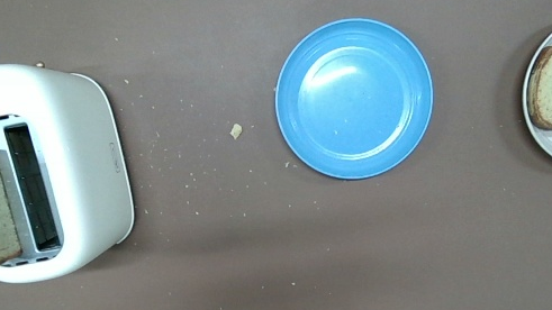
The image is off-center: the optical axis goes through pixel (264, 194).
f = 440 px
With the camera at the origin and axes x forward, y left, z up, what are the coordinates of the toaster in centimetres?
[42.4, 21.5, 7.3]
